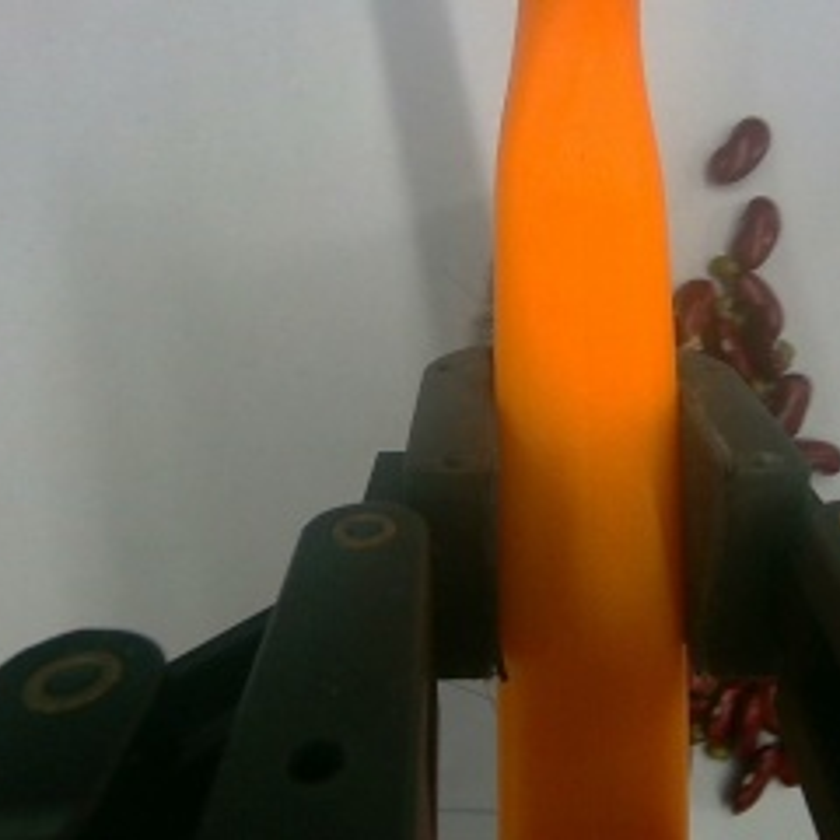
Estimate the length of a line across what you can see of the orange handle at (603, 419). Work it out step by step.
Real size ≈ 2.0 cm
Opposite edges: (502, 421), (674, 418)
Size in pixels = √((674 - 502)² + (421 - 418)²) = 172 px
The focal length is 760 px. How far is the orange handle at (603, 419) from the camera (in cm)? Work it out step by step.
Depth = focal length · real size / size in pixels = 760 · 2.0 / 172 = 8.8 cm
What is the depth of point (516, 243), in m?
0.085
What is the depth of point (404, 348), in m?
0.159
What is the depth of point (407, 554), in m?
0.069
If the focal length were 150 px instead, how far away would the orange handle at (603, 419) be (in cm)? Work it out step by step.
Depth = focal length · real size / size in pixels = 150 · 2.0 / 172 = 1.7 cm
